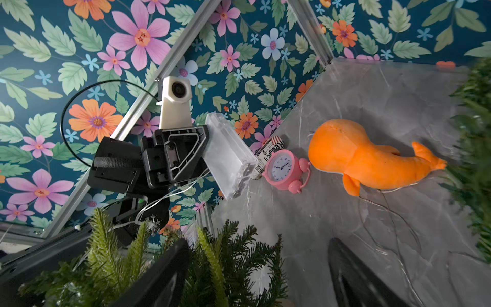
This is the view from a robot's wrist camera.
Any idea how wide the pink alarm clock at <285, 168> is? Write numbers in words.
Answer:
Thirteen centimetres
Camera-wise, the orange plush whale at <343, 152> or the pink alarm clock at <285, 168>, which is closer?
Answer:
The orange plush whale
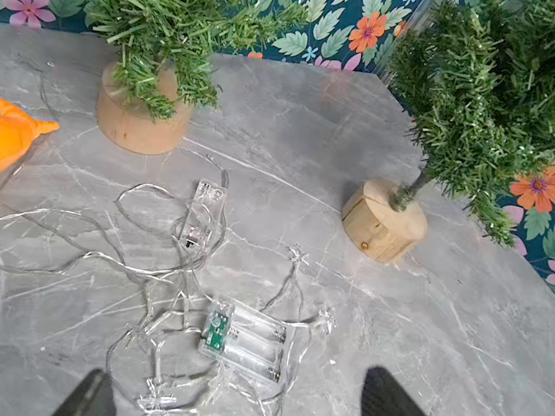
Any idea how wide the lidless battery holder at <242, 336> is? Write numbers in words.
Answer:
Five centimetres
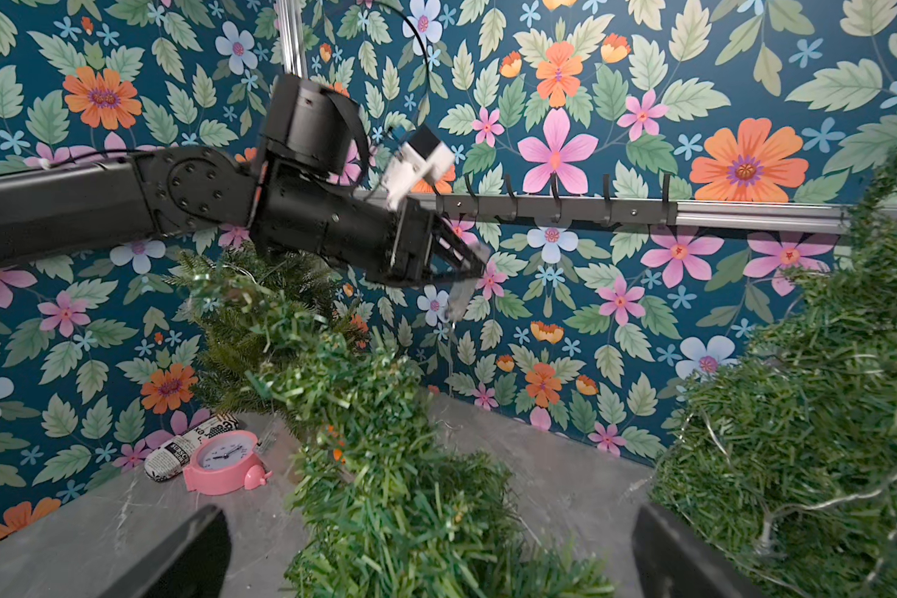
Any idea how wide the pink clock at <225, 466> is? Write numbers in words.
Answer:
Twelve centimetres
